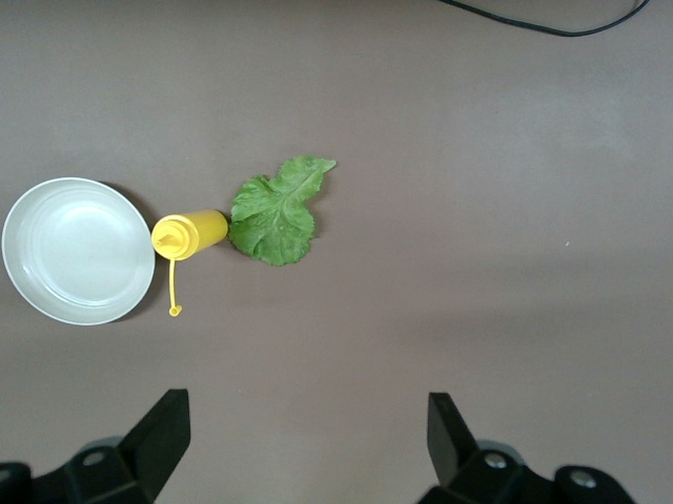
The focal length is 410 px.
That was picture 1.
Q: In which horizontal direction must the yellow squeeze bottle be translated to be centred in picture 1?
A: right
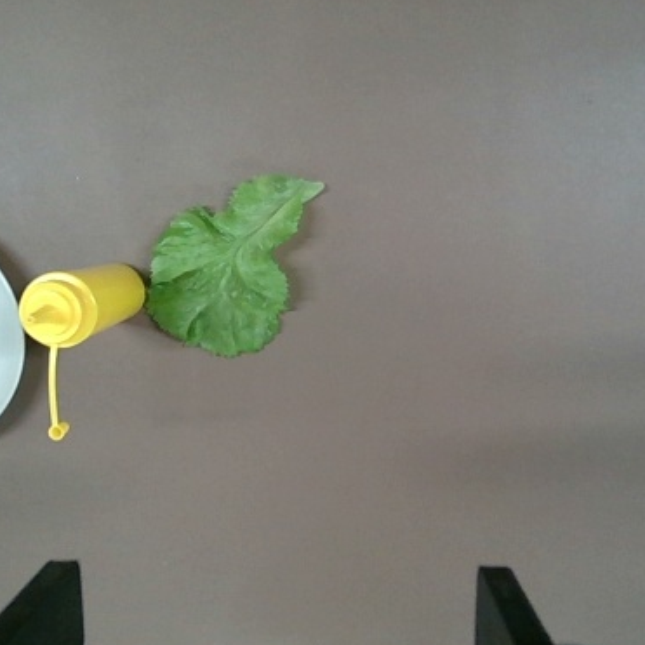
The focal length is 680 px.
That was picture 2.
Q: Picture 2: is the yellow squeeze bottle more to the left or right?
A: left
